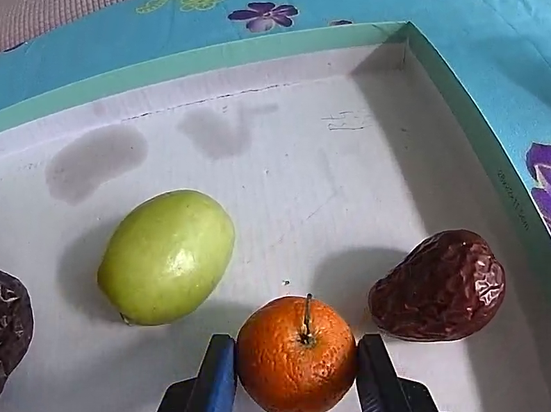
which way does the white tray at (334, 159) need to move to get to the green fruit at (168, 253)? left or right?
left
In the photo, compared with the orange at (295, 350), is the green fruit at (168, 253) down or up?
up
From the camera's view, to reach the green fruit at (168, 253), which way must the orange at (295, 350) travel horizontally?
left
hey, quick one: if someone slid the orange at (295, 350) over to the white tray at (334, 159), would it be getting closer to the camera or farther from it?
farther
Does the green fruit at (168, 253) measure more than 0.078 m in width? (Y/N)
N
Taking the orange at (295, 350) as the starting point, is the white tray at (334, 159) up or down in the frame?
up
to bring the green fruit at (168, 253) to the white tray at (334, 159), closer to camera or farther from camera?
farther
